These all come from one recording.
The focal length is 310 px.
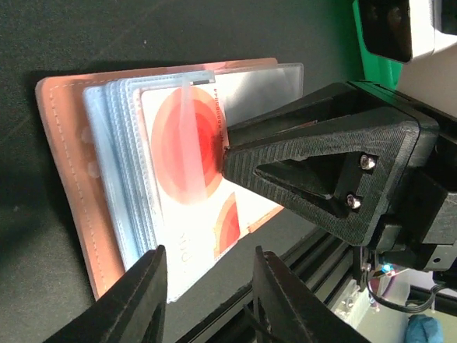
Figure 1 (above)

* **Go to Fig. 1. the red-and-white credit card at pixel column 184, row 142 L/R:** left
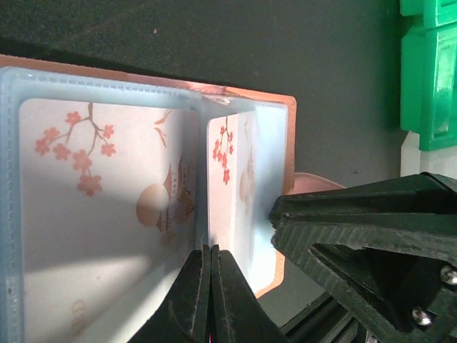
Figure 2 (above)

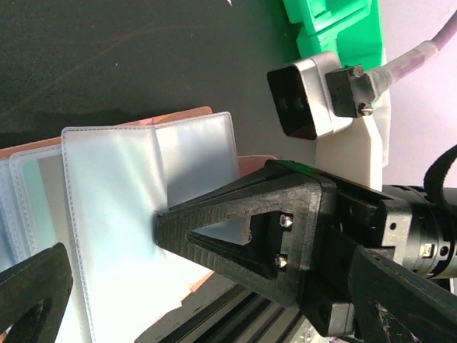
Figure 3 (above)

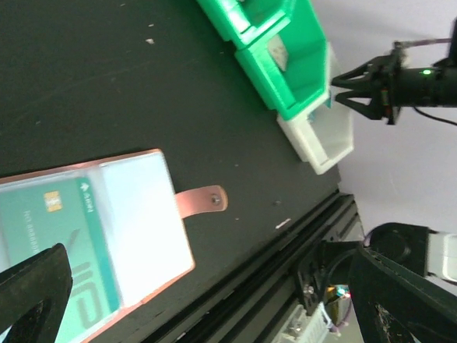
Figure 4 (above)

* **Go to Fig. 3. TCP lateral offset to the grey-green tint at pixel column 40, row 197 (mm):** 60 to the left
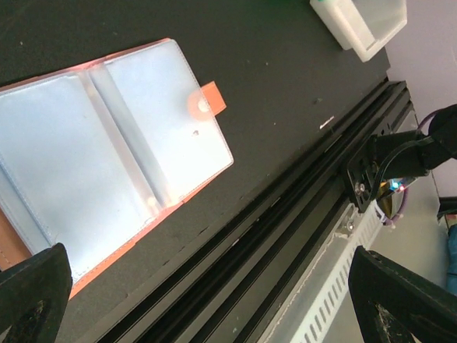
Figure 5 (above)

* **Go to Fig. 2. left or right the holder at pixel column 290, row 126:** right
